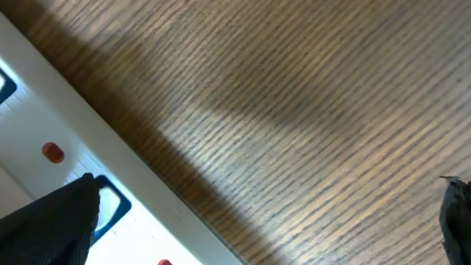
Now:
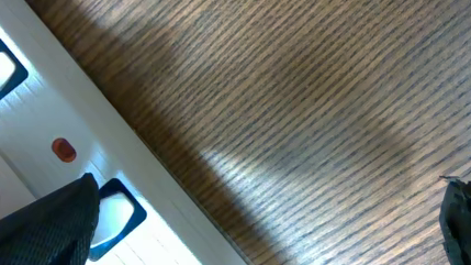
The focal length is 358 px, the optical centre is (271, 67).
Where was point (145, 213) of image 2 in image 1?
[130, 204]
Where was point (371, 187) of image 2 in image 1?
[328, 168]
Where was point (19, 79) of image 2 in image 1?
[8, 92]
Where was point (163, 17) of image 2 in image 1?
[137, 29]
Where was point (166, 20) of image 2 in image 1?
[140, 32]
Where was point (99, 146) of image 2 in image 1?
[85, 148]
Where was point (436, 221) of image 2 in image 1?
[385, 194]
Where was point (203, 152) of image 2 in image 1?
[180, 147]
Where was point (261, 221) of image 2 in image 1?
[235, 205]
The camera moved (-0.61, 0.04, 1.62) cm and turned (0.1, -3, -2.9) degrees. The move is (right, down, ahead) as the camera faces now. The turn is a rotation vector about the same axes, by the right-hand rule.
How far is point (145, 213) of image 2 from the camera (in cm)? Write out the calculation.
Match in image 1: (130, 204)
Lens distortion: small
With the camera's turn undone = (130, 204) rotated by (-0.1, 3, 2.9) degrees = (145, 195)
Parallax in y = 195 - 213 = -18 px
Pixels from centre = 195 - 67 = 128 px
Depth = (focal length · move down - pixels from centre · move ahead) / parallax = (358 · 0.04 - 128 · 1.62) / (-18) = (14.32 - 207.36) / (-18) = -193.04 / (-18) = 10.7 cm
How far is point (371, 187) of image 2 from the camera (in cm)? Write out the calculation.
Match in image 1: (328, 168)
Lens distortion: small
With the camera's turn undone = (328, 168) rotated by (-0.1, 3, 2.9) degrees = (342, 173)
Parallax in x = 342 - 371 = -29 px
Pixels from centre = 342 - 271 = 71 px
Depth = (focal length · move right - pixels from centre · move ahead) / parallax = (358 · (-0.61) - 71 · 1.62) / (-29) = (-218.38 - 115.02) / (-29) = -333.4 / (-29) = 11.5 cm
